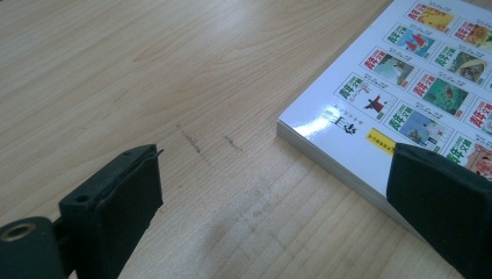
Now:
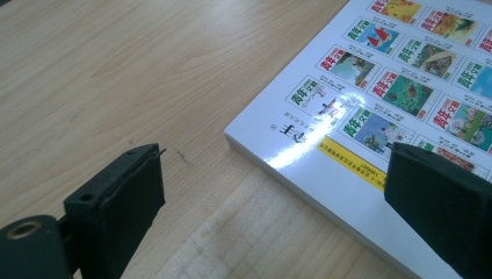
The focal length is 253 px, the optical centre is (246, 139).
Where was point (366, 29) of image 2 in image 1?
[404, 34]
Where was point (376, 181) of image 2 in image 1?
hidden
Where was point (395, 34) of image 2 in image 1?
[431, 40]
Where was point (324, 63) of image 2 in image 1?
[367, 63]
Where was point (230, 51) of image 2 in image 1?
[271, 46]
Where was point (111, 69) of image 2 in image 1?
[153, 54]
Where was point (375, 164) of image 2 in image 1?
hidden
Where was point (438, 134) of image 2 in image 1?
[474, 132]
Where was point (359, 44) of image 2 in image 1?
[398, 48]
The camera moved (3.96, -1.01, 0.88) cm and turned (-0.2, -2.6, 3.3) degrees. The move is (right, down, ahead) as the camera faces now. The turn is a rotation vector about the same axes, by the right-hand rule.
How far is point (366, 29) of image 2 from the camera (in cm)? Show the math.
Match in image 1: (404, 34)
Lens distortion: small
Without the rotation = (404, 34) rotated by (0.2, 2.6, -3.3) degrees = (414, 20)
Parallax in x = 414 - 366 = 48 px
Pixels from centre = 414 - 246 = 168 px
Depth = (focal length * move right - pixels from centre * move ahead) / parallax = (253 * 3.96 - 168 * 0.88) / 48 = (1001.88 - 147.84) / 48 = 854.04 / 48 = 17.8 cm
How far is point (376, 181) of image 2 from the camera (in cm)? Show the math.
Match in image 1: hidden, so can't triangulate
Estimated depth: about 12.8 cm
